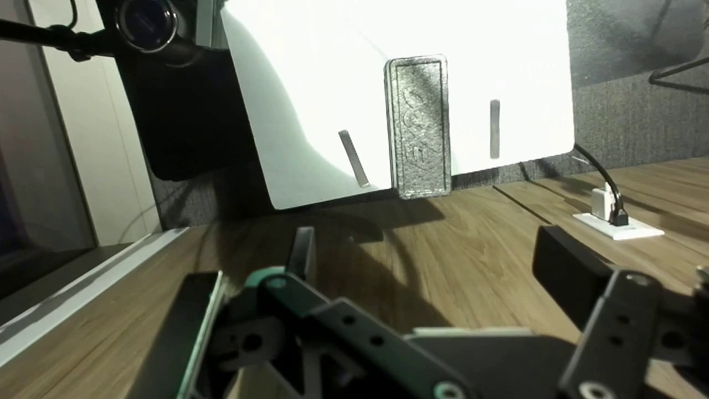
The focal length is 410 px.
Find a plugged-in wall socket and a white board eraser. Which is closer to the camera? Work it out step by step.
Plugged-in wall socket: at (617, 225), depth ≈ 74.3 cm
White board eraser: at (420, 131), depth ≈ 36.2 cm
Depths: 36.2 < 74.3
Answer: white board eraser
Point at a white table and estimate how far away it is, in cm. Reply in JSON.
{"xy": [310, 72], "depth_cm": 38.4}
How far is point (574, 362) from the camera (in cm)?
7.7
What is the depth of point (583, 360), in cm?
7.7
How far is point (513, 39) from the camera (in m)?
0.362
